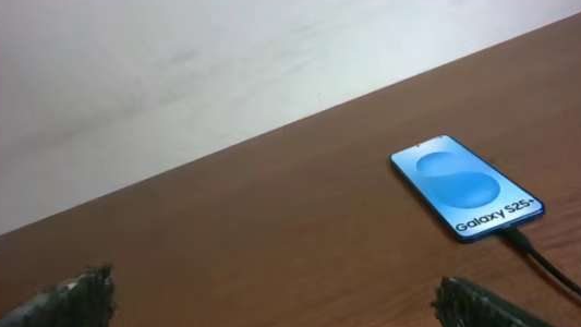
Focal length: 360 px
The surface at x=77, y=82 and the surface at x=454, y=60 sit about 63.5 centimetres from each other.
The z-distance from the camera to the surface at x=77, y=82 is 55.0 centimetres.
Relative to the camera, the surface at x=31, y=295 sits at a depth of 44.5 centimetres.
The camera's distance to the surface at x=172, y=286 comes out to 37.3 centimetres.
